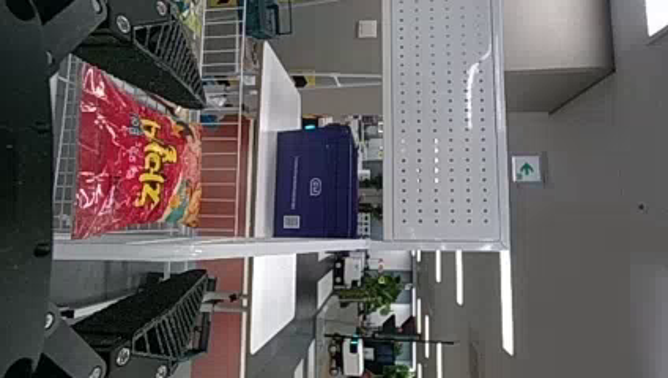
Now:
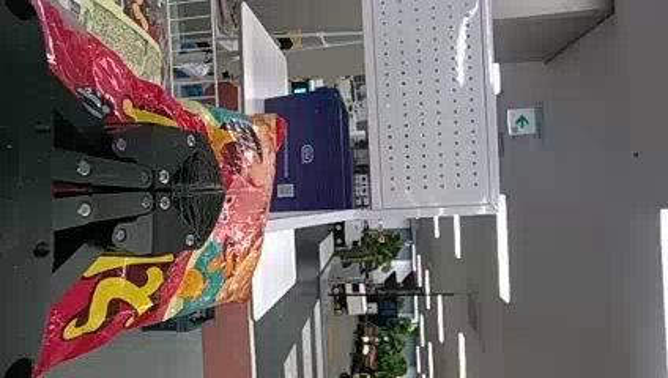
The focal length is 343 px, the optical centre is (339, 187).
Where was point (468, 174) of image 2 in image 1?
[479, 210]
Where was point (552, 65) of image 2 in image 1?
[556, 115]
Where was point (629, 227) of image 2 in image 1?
[637, 281]
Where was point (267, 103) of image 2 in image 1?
[279, 136]
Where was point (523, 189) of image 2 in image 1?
[528, 236]
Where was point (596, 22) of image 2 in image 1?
[599, 78]
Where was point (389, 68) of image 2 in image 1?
[406, 106]
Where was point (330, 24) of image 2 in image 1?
[344, 66]
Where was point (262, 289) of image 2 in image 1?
[260, 320]
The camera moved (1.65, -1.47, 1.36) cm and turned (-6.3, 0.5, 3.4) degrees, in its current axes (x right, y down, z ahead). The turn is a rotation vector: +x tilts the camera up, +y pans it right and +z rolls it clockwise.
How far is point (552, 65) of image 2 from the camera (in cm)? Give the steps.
Match in image 1: (556, 115)
Lens distortion: small
Corrected for the turn = (556, 115) rotated by (6.3, -0.5, -3.4) degrees = (553, 62)
Parallax in y = 62 - 65 = -3 px, too small to triangulate
Depth: about 271.1 cm
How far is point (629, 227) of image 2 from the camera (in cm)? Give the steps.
Match in image 1: (637, 281)
Lens distortion: small
Corrected for the turn = (637, 281) rotated by (6.3, -0.5, -3.4) degrees = (630, 224)
Parallax in y = 224 - 227 = -3 px, too small to triangulate
Depth: about 194.1 cm
